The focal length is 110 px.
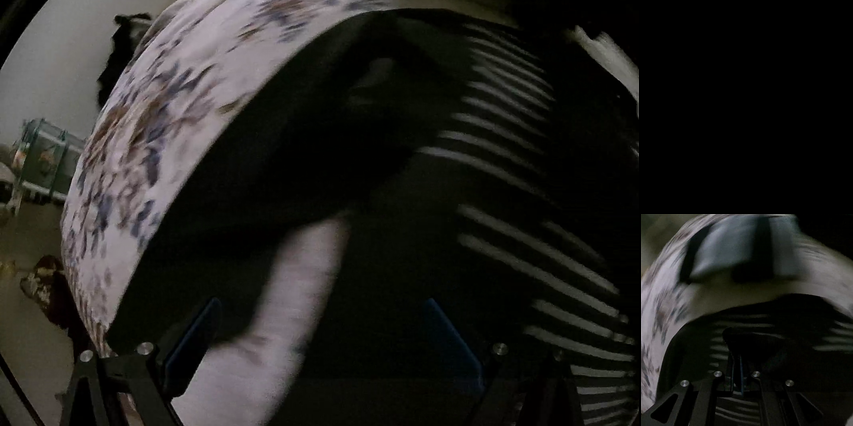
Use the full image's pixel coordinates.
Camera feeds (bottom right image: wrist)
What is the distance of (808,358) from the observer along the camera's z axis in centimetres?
10.5

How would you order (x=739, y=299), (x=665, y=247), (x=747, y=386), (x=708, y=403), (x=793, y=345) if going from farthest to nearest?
(x=665, y=247) > (x=739, y=299) > (x=793, y=345) > (x=747, y=386) > (x=708, y=403)

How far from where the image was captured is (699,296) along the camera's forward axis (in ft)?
0.573

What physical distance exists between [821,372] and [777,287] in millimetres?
128

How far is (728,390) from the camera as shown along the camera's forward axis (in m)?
0.064

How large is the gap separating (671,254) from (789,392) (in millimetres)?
445

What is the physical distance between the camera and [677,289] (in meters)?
0.193

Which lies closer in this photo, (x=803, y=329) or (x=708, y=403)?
(x=708, y=403)

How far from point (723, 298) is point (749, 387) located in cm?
13.3

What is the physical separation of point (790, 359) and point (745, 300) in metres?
0.099

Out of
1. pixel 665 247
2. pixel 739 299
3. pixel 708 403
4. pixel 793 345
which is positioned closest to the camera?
pixel 708 403

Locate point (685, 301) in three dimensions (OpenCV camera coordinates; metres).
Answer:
(-0.115, -0.037, 0.178)

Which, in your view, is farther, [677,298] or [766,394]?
[677,298]

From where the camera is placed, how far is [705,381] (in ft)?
0.213

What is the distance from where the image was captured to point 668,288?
0.201 m

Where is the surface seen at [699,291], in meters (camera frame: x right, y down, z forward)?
(-0.086, -0.054, 0.177)

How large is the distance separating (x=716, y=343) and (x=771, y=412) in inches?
4.42

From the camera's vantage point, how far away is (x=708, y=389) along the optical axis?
57mm

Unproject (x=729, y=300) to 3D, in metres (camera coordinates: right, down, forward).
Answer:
(-0.026, -0.031, 0.161)

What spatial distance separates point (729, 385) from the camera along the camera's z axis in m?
0.069

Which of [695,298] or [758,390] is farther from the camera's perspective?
[695,298]

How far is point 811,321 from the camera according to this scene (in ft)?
0.388

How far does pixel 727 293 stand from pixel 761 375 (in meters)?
0.128
